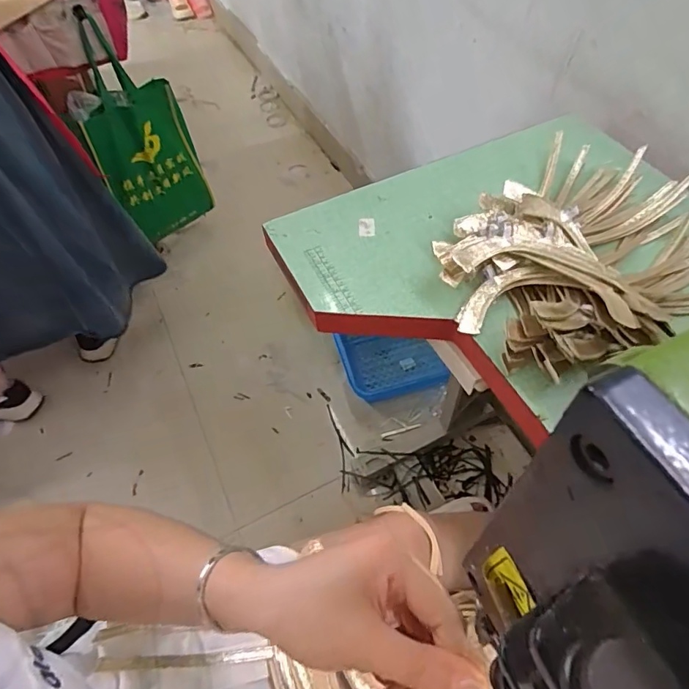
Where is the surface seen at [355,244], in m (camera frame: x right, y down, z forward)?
(0.014, -0.124, 0.595)

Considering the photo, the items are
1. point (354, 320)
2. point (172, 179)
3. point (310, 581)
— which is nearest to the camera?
point (310, 581)

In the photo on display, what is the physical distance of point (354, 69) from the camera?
154.7cm

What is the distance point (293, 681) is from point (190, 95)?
93.68 inches

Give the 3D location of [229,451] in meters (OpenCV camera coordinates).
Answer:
(-0.299, 0.278, 1.286)

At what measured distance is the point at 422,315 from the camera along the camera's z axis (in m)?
0.521

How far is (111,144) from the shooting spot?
125.9cm

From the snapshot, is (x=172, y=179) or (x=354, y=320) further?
(x=172, y=179)

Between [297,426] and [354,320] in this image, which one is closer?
[354,320]

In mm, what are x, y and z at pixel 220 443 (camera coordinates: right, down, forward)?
(-327, 259, 1300)

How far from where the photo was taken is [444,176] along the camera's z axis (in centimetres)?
61.4

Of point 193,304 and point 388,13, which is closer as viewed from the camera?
point 388,13

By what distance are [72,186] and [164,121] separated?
1.444ft

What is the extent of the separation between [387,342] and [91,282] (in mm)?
757

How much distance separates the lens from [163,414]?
4.425 feet

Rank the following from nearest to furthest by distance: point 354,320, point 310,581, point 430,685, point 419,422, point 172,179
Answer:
point 430,685 → point 310,581 → point 354,320 → point 419,422 → point 172,179

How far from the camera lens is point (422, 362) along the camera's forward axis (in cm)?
133.1

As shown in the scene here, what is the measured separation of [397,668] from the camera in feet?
0.747

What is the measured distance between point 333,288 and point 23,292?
859 millimetres

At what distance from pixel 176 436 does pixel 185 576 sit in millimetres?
1062

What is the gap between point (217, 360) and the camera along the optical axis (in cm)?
139.1

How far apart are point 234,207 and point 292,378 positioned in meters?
0.822

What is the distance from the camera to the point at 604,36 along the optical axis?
0.703 m
